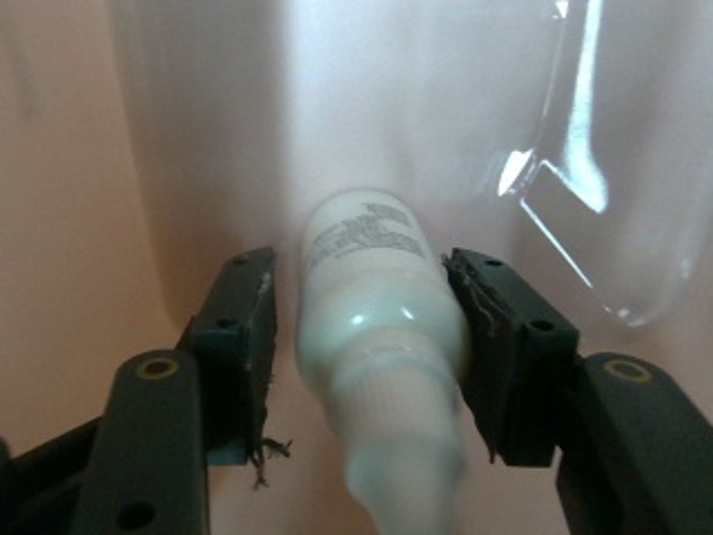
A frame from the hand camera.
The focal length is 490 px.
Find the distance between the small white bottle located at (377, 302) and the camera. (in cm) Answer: Approx. 7.4 centimetres.
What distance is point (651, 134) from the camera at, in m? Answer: Approx. 0.120 metres.
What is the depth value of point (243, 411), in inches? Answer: Approx. 3.0 inches.
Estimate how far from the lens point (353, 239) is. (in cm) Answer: Approx. 8.6 centimetres.
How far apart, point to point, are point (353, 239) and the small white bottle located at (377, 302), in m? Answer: Approx. 0.016 metres.
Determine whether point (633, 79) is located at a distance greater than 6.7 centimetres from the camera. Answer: Yes.
